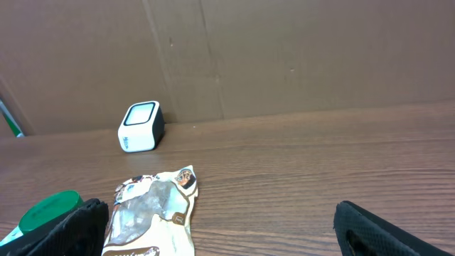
Estimate the position of the green-lidded jar with respect to the gripper's fingertips: three numbers x, y, z in cm, camera axes x right, y down, z forward. [-20.7, 6.1, 19.9]
